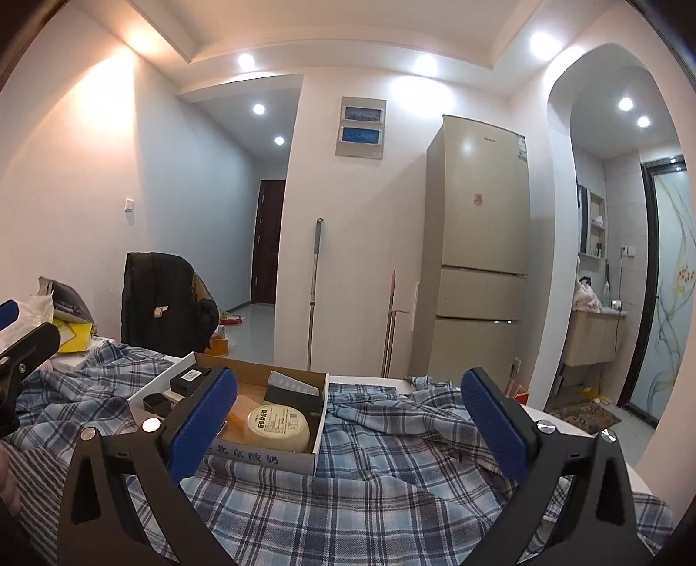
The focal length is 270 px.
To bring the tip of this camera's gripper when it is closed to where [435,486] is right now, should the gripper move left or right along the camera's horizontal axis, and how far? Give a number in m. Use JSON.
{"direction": "right", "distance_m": 0.093}

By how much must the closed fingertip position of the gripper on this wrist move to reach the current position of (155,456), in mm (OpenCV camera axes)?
(-52, 8, -82)

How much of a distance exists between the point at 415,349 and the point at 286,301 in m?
0.895

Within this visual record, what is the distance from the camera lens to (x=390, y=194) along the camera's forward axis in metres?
1.657

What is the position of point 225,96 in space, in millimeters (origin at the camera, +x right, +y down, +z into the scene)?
(-1141, -1818, 1819)

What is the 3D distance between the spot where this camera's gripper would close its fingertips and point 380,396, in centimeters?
29.4

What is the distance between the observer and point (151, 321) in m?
1.226

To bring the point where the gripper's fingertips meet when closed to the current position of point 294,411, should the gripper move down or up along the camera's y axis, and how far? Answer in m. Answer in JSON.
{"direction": "down", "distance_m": 0.101}

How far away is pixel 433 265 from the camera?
1.381 meters

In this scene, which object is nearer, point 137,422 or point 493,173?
point 137,422

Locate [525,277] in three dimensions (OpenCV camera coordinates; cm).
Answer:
(94.8, -6.8, 119.6)

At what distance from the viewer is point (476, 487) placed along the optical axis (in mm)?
204

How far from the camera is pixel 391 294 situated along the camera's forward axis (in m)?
1.487

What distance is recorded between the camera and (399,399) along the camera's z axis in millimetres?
383

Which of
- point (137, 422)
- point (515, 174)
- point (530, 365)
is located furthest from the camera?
point (530, 365)

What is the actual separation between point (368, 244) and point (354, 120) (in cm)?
90.1

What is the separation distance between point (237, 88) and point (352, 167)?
140.1cm

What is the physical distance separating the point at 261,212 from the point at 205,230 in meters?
1.640

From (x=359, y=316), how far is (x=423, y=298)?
1.409 feet

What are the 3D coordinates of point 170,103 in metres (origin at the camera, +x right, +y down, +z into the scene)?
(-1.600, -1.691, 1.568)

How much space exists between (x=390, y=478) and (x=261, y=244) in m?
4.478

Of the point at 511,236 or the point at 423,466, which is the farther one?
the point at 511,236

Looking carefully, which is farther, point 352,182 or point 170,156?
point 170,156

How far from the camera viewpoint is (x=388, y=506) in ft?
0.625

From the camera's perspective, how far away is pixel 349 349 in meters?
1.764

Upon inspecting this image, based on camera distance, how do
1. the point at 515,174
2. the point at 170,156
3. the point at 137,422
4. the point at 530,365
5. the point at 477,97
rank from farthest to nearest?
the point at 170,156 → the point at 477,97 → the point at 530,365 → the point at 515,174 → the point at 137,422

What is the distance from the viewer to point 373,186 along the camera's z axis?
1.657 m
